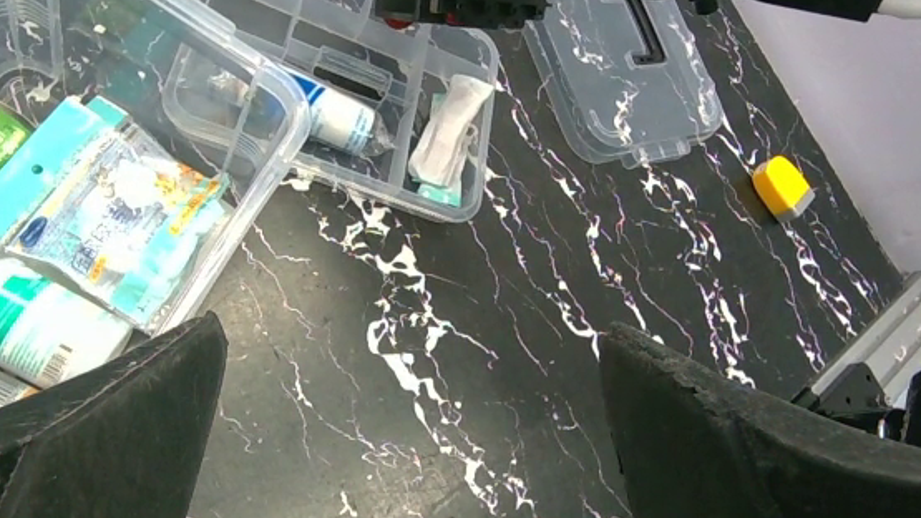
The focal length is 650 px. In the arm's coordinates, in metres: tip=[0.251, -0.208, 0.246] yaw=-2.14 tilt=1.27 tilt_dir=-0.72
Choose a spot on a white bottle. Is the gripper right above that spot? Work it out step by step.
White bottle: at (2, 312)
Going straight down, the gripper lands at: (225, 425)
Error right in the image ≈ -0.107 m
Error up in the image ≈ 0.038 m
Image right, in the arm's axes = (cos(yaw), sin(yaw)) = (cos(-2.14), sin(-2.14)) = (-0.539, -0.842)
Image up, in the arm's axes = (-sin(yaw), cos(yaw)) = (0.842, -0.539)
Move = error right × image right + error up × image up = -0.107 × (-0.539, -0.842) + 0.038 × (0.842, -0.539) = (0.090, 0.070) m
Target = tip + move = (0.251, -0.208) + (0.090, 0.070) = (0.341, -0.138) m
Distance to move = √(0.090² + 0.070²) = 0.114 m
Lined up (within 0.02 m)? 0.114 ≥ 0.02, so no
